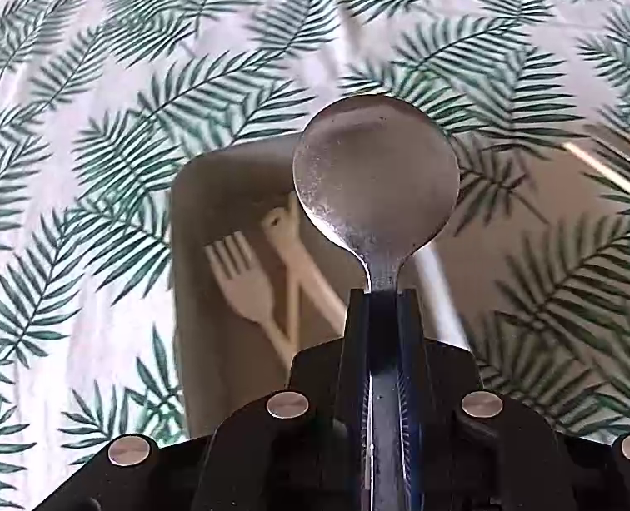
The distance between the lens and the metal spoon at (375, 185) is 13.5 centimetres.
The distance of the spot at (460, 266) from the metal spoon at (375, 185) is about 16.5 centimetres.
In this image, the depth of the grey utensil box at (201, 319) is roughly 25.9 centimetres.
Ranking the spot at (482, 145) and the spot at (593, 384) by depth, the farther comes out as the spot at (482, 145).
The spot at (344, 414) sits 8.5 centimetres from the camera.
